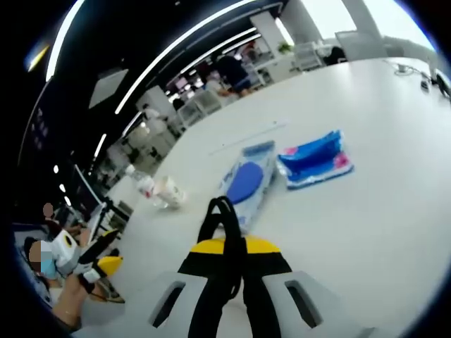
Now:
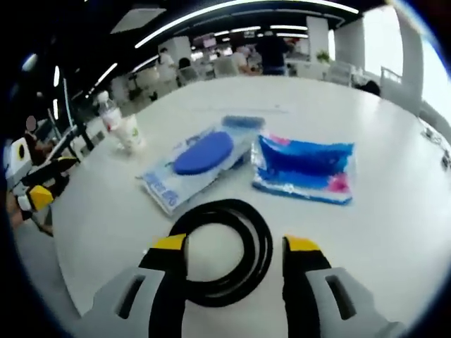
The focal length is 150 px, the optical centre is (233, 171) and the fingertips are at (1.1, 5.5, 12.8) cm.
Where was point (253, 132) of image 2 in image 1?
[270, 153]
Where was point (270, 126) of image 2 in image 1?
[279, 142]
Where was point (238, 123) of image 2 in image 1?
[255, 151]
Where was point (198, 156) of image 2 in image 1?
[241, 186]
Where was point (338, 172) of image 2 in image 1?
[337, 153]
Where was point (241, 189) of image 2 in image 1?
[281, 195]
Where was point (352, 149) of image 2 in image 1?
[340, 134]
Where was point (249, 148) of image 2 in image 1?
[275, 166]
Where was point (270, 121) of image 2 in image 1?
[277, 137]
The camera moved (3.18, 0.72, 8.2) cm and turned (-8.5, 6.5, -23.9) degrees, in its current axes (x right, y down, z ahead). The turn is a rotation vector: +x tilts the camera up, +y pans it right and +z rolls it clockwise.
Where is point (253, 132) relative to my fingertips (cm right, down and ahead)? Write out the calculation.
Match in image 1: (270, 153)
Lens distortion: too large to triangulate
Depth by eye ≈ 24.4 cm
Right of the camera ≈ 3.3 cm
Down from the camera ≈ -6.6 cm
From the fingertips = (right, down, depth) - fingertips = (3.3, -6.6, 24.4) - (1.1, 5.5, 12.8) = (2.2, -12.1, 11.6) cm
Would closing now pinch that exact spot? no
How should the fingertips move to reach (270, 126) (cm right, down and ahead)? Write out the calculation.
Match in image 1: (279, 142)
Lens distortion: too large to triangulate
Depth by eye ≈ 28.4 cm
Right of the camera ≈ 7.5 cm
Down from the camera ≈ -9.0 cm
From the fingertips = (right, down, depth) - fingertips = (7.5, -9.0, 28.4) - (1.1, 5.5, 12.8) = (6.4, -14.5, 15.6) cm
Would closing now pinch that exact spot? no
